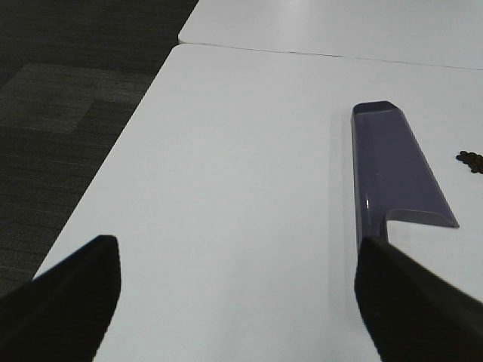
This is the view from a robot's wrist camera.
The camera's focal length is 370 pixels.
With respect to the gripper tips, the lateral displacement of the dustpan near (x=396, y=170) is 0.203 meters right.
The approach depth from the fingertips to the dustpan near (x=396, y=170) is about 0.336 meters.
